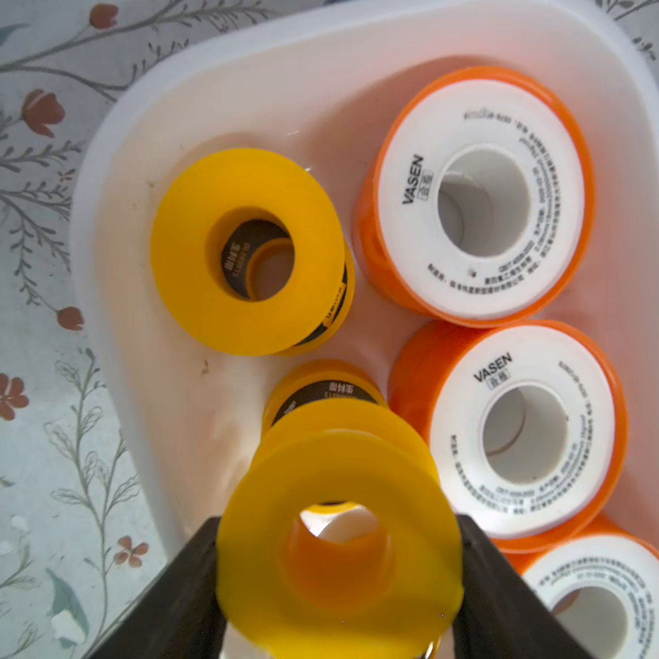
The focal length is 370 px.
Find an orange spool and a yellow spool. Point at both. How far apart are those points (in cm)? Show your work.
Orange spool: pixel (480, 286), depth ≈ 12.0 cm
Yellow spool: pixel (243, 207), depth ≈ 11.3 cm
Offset in the image plane ≈ 7.8 cm
Depth offset = 12.0 - 11.3 = 0.7 cm
Straight-line distance = sqrt(offset in the image plane^2 + depth offset^2) = sqrt(7.8^2 + 0.7^2) = 7.8 cm
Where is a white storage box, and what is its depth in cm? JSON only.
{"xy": [301, 88], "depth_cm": 12.5}
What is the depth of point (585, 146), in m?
0.120
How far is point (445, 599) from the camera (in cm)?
7.5
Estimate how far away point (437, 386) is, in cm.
12.1
